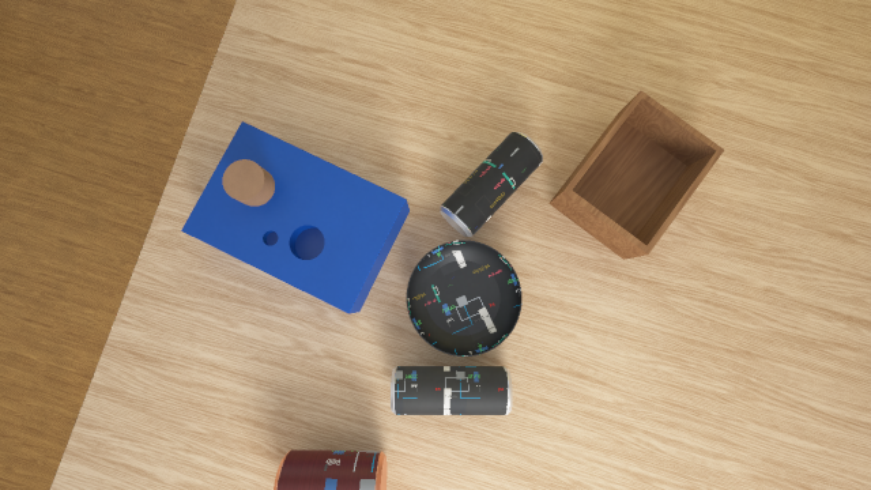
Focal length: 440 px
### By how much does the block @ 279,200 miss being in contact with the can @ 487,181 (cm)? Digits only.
4

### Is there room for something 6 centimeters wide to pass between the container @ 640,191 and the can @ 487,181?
No

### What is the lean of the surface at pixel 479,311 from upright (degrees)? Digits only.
90

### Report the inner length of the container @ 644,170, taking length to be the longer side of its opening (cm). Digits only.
14

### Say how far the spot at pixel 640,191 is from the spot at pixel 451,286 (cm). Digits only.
27

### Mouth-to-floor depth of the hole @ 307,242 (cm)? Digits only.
2

